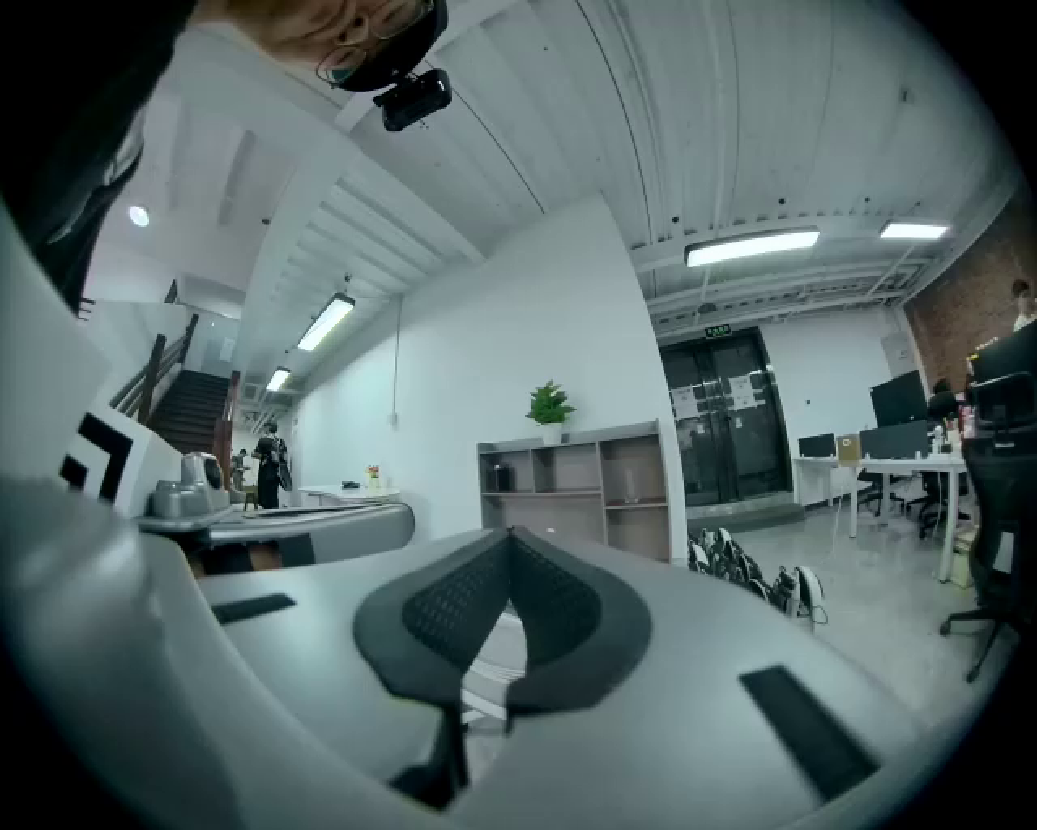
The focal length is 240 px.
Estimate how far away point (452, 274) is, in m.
1.834
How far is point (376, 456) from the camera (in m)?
1.956
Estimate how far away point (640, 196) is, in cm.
131.7
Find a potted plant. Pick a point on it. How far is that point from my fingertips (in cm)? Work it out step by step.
Where the fingertips would meet: pixel (503, 523), depth ≈ 10.7 cm
Potted plant: pixel (548, 407), depth ≈ 107.6 cm
Ahead = object depth − fingertip depth = 107.6 − 10.7 = 96.9 cm
Right of the fingertips ≈ 14.0 cm
Down from the fingertips ≈ -5.9 cm
Straight-line distance = √(ahead² + right² + down²) = √(96.9² + 14.0² + (-5.9)²) = 98.1 cm
